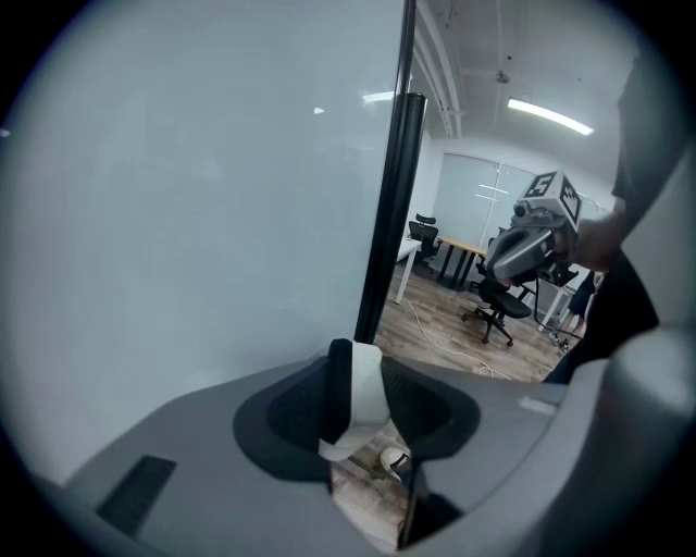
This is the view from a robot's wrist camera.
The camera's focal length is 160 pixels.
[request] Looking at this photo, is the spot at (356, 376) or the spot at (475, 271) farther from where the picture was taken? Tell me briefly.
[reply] The more distant is the spot at (475, 271).
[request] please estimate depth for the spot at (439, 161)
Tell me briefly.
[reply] Somewhere near 259.1 cm.
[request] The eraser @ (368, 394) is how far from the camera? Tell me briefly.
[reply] It's roughly 8.9 cm from the lens.
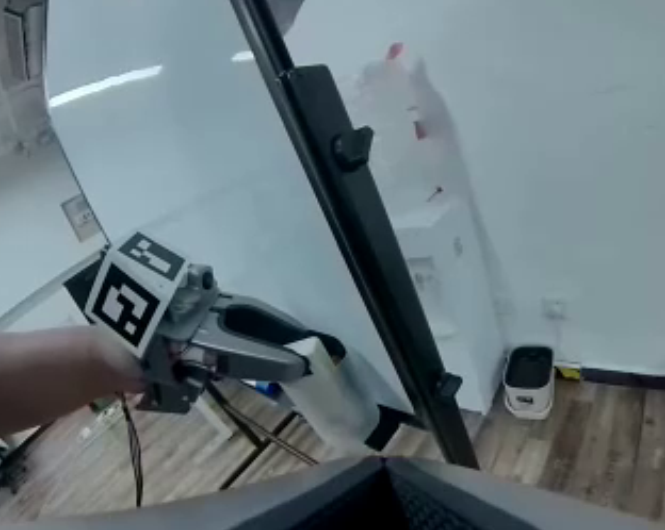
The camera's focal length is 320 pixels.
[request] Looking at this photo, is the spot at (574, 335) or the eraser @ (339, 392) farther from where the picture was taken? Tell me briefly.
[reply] The more distant is the spot at (574, 335).
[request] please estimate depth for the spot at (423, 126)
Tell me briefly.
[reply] Somewhere near 105.1 cm.
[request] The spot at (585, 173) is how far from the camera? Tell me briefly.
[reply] It's roughly 76.8 cm from the lens.
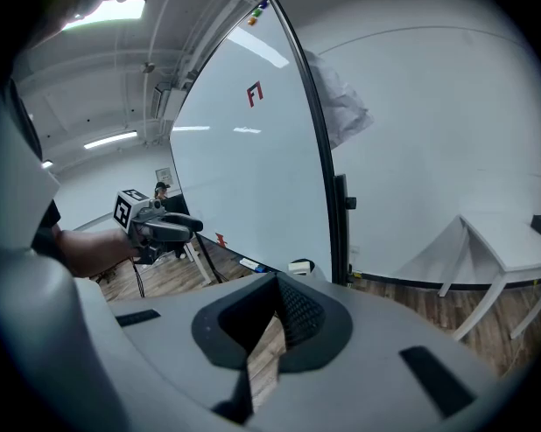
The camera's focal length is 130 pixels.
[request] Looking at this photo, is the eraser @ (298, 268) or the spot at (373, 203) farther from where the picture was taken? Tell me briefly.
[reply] The more distant is the spot at (373, 203).
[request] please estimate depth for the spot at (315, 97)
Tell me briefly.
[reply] Somewhere near 19.1 cm.
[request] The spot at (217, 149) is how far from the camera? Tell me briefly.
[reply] It's roughly 45.7 cm from the lens.
